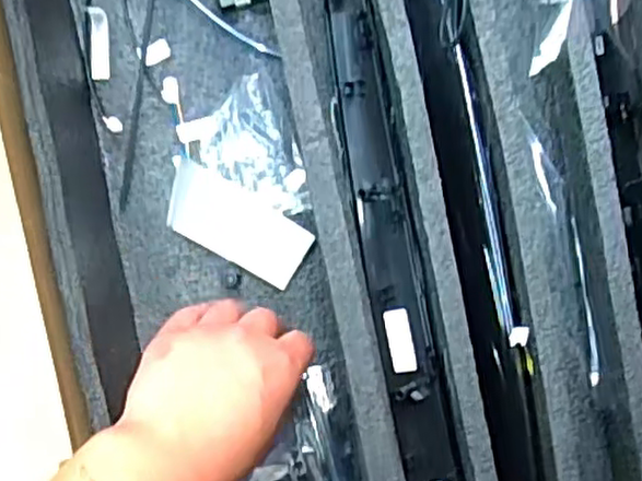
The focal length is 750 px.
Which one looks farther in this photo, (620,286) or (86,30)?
(86,30)

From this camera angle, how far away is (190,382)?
0.395 meters

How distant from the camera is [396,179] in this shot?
0.480 m

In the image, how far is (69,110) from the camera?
19.50 inches

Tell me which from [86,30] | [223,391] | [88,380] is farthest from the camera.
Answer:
[86,30]

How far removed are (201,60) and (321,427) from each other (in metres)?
0.275

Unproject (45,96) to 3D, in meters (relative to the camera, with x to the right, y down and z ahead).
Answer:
(-0.165, -0.085, 0.461)

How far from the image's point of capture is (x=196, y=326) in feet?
1.437

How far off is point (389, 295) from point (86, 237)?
195mm

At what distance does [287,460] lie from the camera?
20.70 inches

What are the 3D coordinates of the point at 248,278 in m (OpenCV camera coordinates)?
(-0.052, 0.028, 0.540)

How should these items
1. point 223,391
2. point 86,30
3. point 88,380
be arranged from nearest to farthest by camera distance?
1. point 223,391
2. point 88,380
3. point 86,30

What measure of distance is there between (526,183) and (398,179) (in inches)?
3.18

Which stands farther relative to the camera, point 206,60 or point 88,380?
point 206,60

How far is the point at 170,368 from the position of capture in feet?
1.327

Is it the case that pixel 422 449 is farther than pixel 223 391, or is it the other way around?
pixel 422 449

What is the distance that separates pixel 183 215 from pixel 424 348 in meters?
0.197

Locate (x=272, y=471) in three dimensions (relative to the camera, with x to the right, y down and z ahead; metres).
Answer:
(-0.035, 0.166, 0.524)

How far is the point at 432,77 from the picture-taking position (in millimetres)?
475

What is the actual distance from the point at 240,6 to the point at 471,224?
22.3 cm

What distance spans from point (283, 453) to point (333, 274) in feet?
0.517

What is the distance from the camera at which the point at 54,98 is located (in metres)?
0.475
